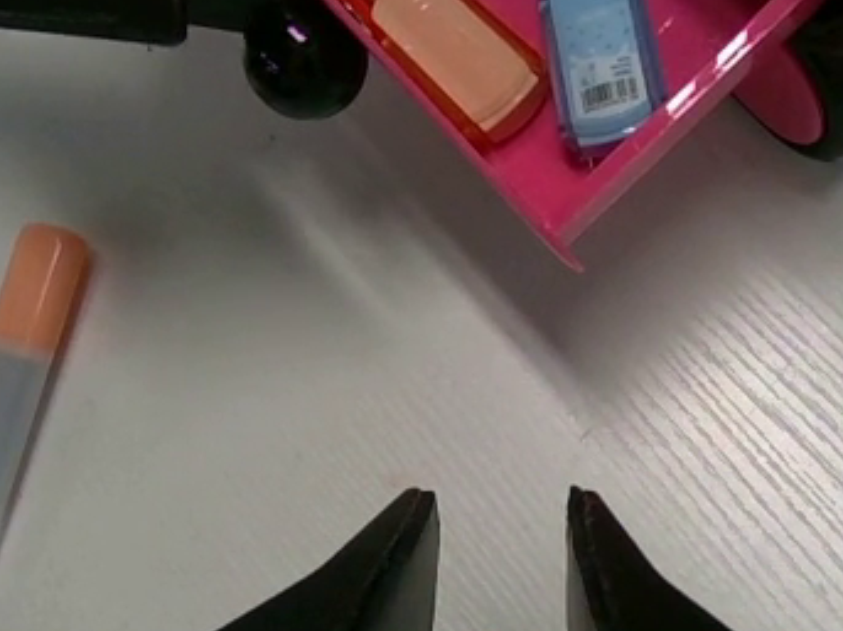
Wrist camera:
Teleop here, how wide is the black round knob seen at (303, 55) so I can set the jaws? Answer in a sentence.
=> The real-world width of the black round knob seen at (303, 55) is close to 3.0 cm.
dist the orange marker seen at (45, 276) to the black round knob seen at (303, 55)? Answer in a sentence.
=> Taking depth into account, the orange marker seen at (45, 276) and the black round knob seen at (303, 55) are 14.5 cm apart.
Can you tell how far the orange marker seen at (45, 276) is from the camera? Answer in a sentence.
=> Relative to the camera, the orange marker seen at (45, 276) sits at a depth of 32.1 cm.
